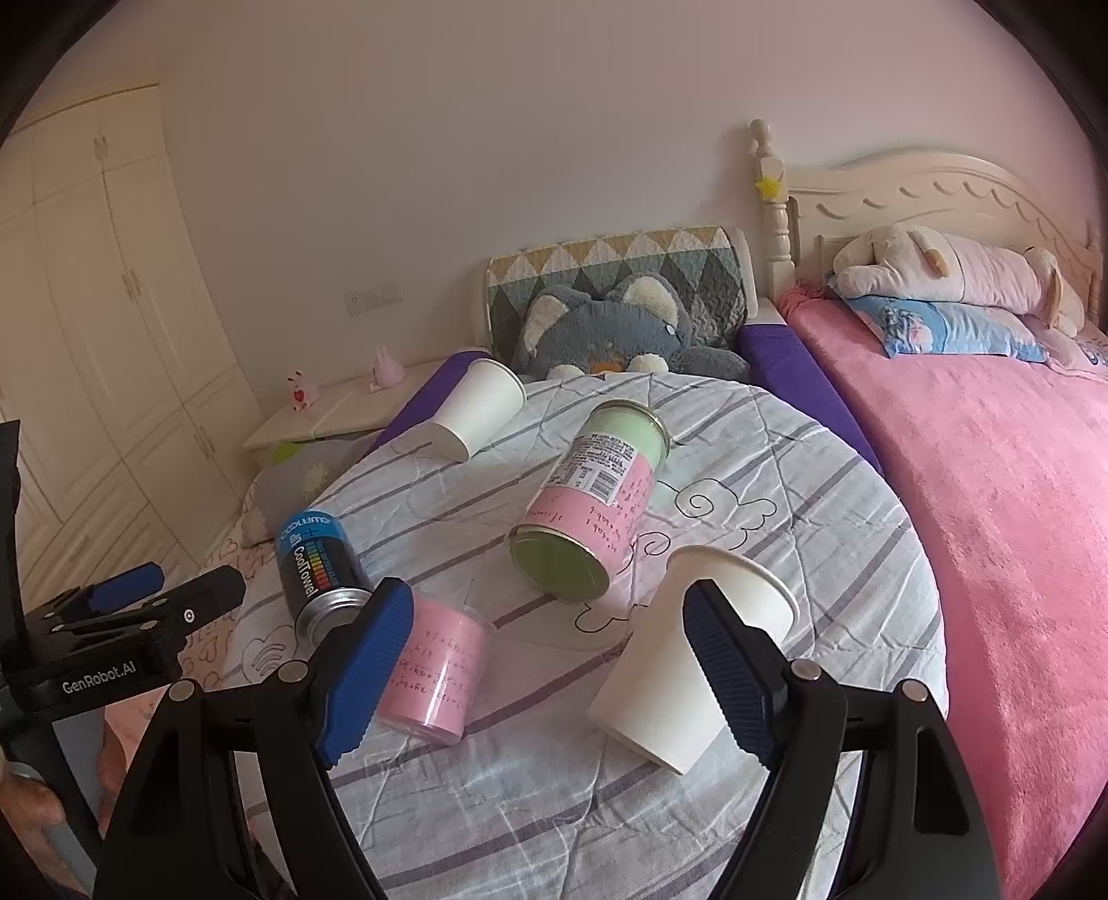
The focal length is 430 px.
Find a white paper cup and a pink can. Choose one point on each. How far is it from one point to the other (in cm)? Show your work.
White paper cup: pixel (490, 395), depth ≈ 40.8 cm
Pink can: pixel (571, 542), depth ≈ 22.2 cm
Difference in the image plane ≈ 13.0 cm
Depth difference = 40.8 - 22.2 = 18.6 cm
Straight-line distance = √(difference in the image plane² + depth difference²) = √(13.0² + 18.6²) = 22.7 cm
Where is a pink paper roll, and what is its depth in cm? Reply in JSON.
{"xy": [433, 685], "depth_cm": 18.2}
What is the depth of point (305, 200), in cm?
113.9
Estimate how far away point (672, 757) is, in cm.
13.1
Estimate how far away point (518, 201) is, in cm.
106.5
